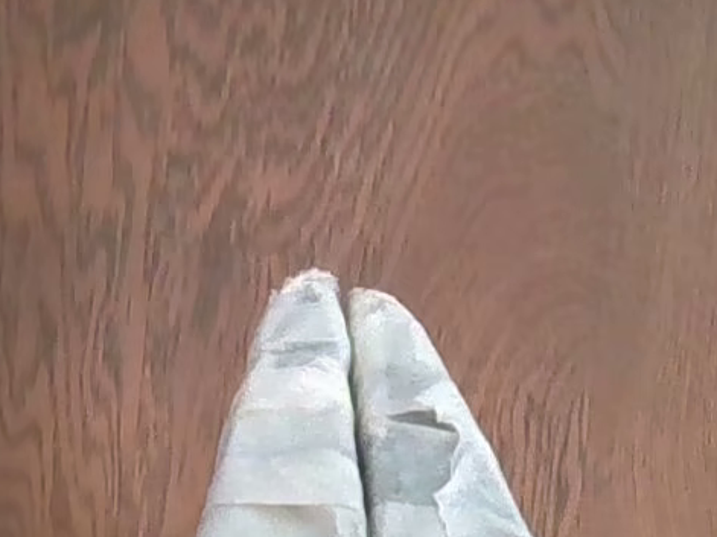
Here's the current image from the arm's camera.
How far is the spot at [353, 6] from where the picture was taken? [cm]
60.0 cm

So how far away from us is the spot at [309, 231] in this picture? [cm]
59.1 cm

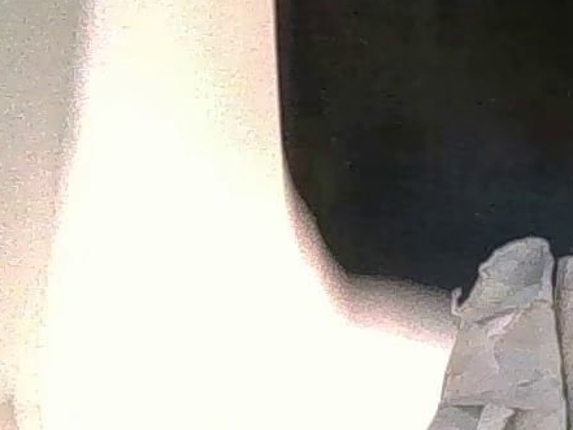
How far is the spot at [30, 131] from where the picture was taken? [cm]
21.9 cm

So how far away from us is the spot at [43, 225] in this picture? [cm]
23.0 cm

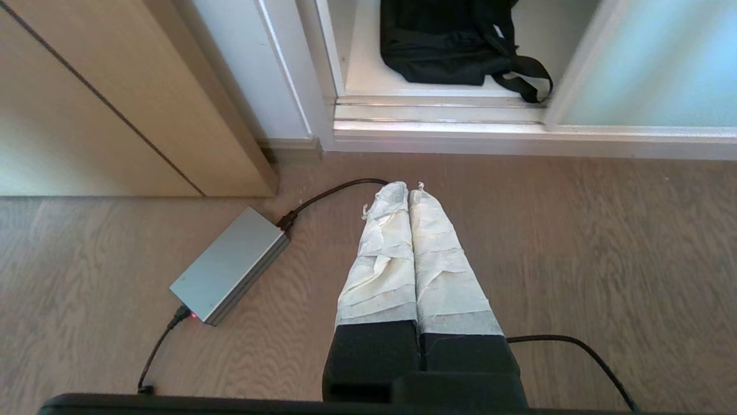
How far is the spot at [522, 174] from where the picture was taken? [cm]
81.4 cm

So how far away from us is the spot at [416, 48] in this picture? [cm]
78.0 cm

